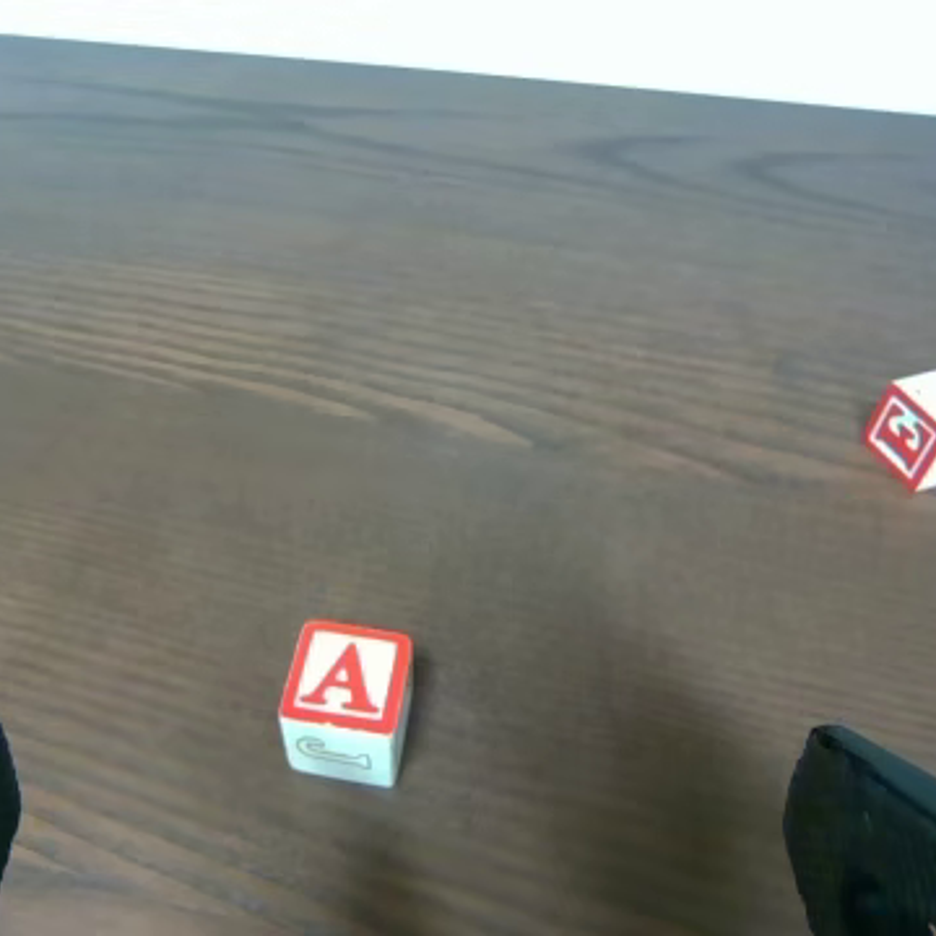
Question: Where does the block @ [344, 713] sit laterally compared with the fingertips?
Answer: left 1 centimeter

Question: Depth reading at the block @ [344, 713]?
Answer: about 21 centimeters

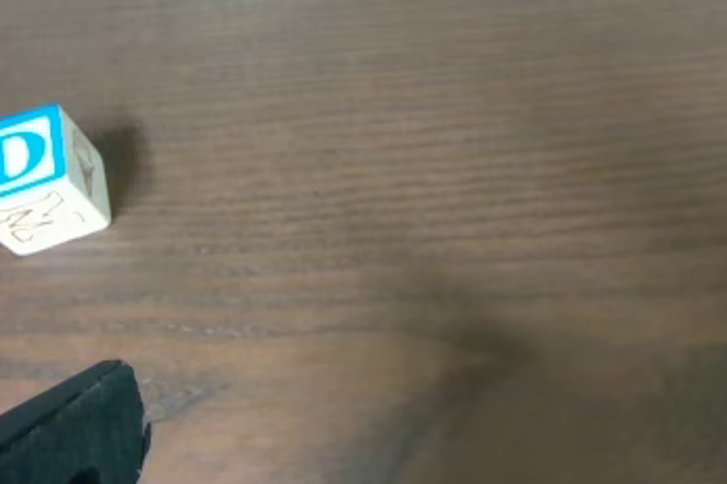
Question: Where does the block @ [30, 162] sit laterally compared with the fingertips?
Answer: left 13 centimeters

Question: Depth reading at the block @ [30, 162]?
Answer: about 20 centimeters

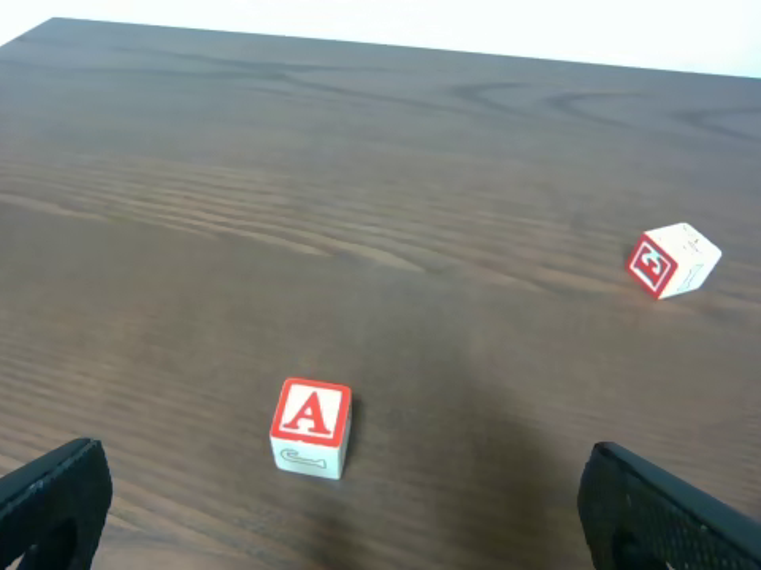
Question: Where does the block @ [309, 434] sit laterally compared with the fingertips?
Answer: left 1 centimeter

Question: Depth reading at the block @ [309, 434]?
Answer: about 21 centimeters

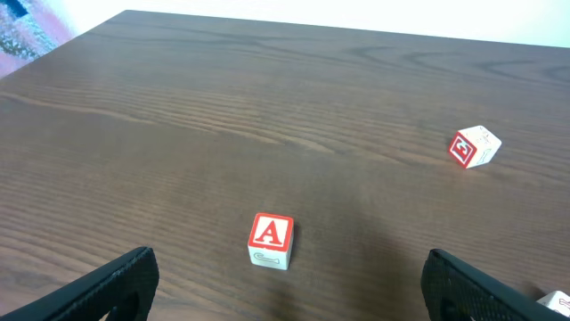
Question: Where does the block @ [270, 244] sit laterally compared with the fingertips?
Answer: left 1 centimeter

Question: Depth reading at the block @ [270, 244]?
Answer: about 21 centimeters

